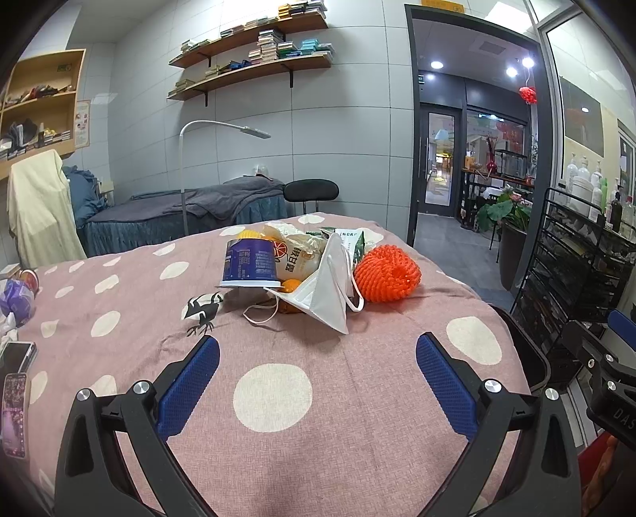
Between point (278, 90) and point (122, 254), the one that lies farther from the camera is point (278, 90).
Between point (270, 425) and point (386, 363), the one that lies farther from the camera is point (386, 363).
Between point (314, 206) and point (493, 199), the one that lies farther from the camera is point (493, 199).
